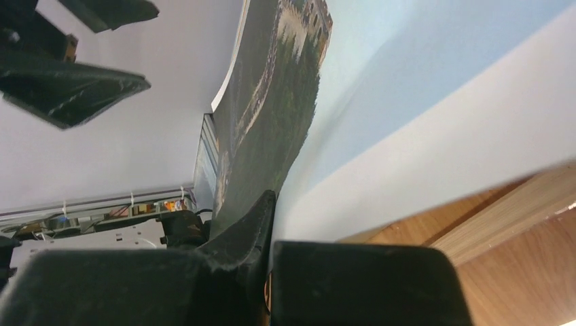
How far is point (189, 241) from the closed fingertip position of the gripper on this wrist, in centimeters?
39.8

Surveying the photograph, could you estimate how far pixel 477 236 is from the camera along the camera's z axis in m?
0.20

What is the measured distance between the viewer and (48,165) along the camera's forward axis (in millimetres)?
658

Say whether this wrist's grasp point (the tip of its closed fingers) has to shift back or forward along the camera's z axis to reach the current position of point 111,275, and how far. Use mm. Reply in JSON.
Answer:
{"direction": "back", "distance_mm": 117}

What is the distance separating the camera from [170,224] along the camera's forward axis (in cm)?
50.8

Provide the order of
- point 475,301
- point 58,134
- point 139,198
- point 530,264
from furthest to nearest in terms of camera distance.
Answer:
point 139,198
point 58,134
point 475,301
point 530,264

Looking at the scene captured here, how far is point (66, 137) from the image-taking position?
24.64 inches

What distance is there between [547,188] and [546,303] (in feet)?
0.22

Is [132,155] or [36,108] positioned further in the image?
[132,155]

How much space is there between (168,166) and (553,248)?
81.4 centimetres

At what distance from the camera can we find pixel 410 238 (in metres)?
0.24

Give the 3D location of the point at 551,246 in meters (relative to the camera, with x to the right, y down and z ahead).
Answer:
(0.150, 0.048, 0.162)

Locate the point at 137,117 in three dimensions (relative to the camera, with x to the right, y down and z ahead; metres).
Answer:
(-0.337, -0.101, 0.662)

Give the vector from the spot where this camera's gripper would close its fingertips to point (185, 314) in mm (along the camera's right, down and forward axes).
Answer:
(-6, 0, -116)

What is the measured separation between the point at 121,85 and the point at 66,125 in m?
0.06

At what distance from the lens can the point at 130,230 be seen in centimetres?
47.5

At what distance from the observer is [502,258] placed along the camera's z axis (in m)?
0.18

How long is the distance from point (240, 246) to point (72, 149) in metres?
0.75

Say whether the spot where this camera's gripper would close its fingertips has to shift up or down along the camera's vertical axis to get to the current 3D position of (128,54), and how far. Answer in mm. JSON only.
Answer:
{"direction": "up", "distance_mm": 222}

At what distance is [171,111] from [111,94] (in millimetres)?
463

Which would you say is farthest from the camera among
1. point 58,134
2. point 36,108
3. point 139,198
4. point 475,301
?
point 139,198

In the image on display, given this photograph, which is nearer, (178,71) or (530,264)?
(530,264)

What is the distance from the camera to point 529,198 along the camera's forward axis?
6.66 inches

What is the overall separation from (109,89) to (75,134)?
499 millimetres

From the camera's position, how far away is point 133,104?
63.3 cm

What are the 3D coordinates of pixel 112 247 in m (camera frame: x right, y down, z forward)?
(-0.264, 0.132, 0.442)

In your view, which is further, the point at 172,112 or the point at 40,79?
the point at 172,112
